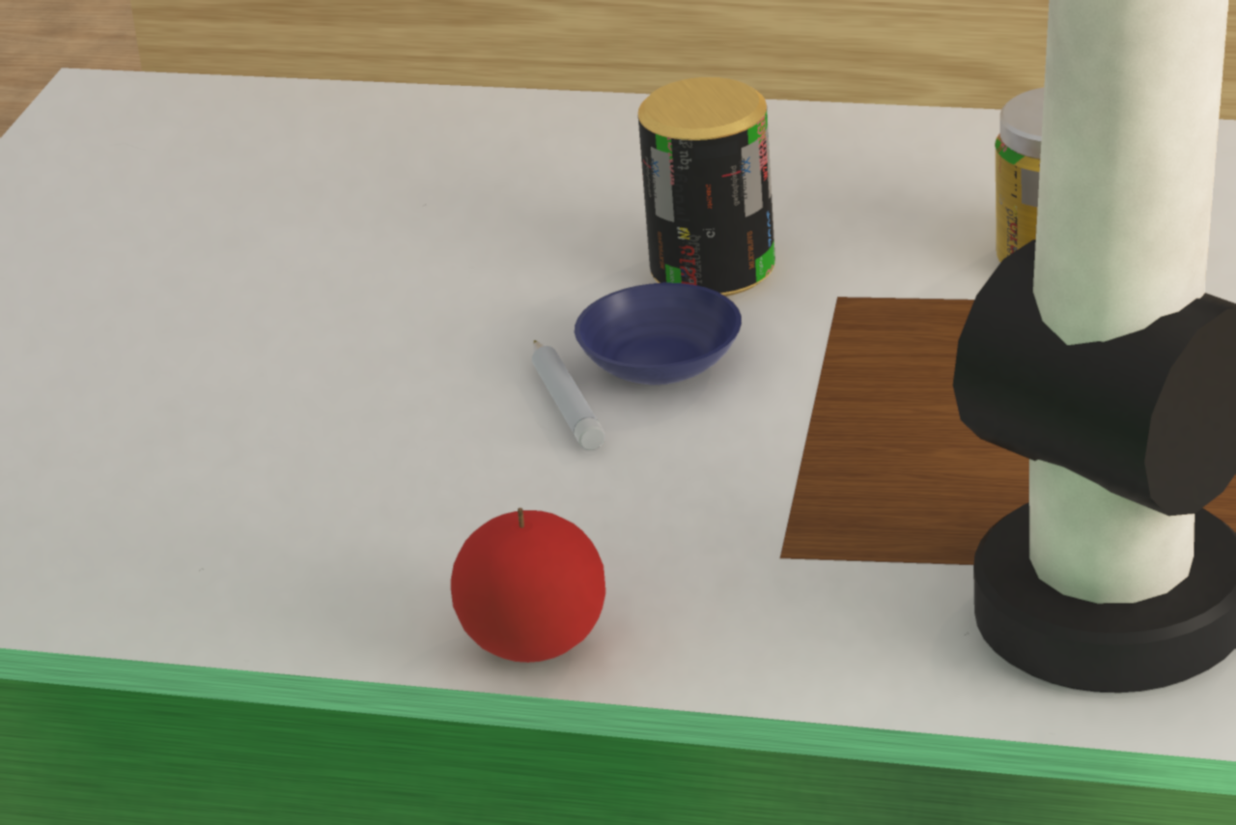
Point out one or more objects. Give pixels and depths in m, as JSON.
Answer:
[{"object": "can", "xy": [707, 184], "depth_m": 1.840}]

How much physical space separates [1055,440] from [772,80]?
81.5 cm

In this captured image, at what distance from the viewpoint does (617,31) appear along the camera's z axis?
2.27 m

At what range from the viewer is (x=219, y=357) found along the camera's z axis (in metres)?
1.87

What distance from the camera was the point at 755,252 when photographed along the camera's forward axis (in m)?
1.87

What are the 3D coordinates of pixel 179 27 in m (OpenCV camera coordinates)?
(-0.319, -0.280, 2.356)

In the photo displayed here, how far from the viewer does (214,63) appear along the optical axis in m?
2.37

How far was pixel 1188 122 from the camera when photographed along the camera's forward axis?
1.42m

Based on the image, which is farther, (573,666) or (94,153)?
(94,153)

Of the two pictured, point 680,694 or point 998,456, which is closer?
point 680,694

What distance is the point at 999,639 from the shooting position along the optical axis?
155.4 centimetres

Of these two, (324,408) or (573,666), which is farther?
(324,408)

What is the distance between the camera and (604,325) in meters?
1.84

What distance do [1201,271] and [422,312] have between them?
0.57 metres

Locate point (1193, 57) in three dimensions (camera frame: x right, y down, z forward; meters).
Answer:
(0.250, -0.154, 1.405)

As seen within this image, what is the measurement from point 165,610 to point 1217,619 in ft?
1.73

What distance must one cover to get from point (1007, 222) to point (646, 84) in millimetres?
491

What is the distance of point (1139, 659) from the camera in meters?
1.52
